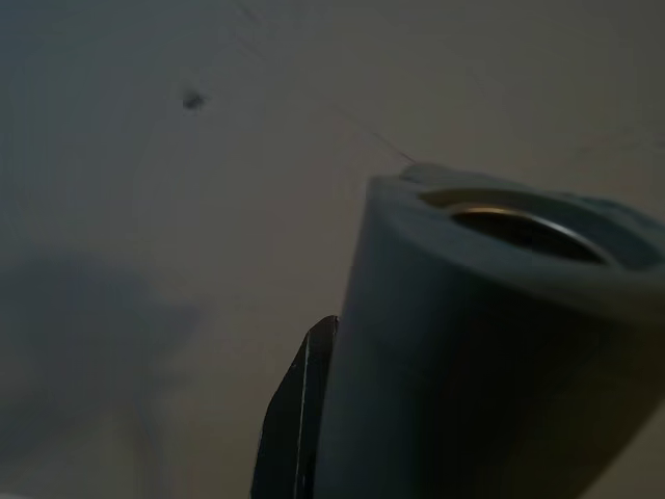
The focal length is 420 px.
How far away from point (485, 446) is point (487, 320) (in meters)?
0.025

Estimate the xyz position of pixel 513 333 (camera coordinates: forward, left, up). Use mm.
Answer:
(95, -41, -20)

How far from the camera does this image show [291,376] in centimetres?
7.8

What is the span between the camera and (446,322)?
0.091 metres

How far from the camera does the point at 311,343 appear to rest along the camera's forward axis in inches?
3.19

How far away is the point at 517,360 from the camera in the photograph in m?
0.095

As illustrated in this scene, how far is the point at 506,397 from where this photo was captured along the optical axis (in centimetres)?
8.8

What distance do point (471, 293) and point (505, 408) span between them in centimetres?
2.5

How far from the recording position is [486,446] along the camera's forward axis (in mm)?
84

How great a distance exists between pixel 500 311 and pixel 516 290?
1.2 centimetres

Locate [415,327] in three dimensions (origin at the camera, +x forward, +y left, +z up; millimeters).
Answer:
(93, -18, -18)

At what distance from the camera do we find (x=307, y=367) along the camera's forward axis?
0.250 ft

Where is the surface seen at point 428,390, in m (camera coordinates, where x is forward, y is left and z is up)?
(0.080, -0.018, -0.028)

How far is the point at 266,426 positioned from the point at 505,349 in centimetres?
5.4

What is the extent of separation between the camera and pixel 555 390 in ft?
0.381

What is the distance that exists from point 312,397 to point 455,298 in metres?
0.042

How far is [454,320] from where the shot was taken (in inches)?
3.57
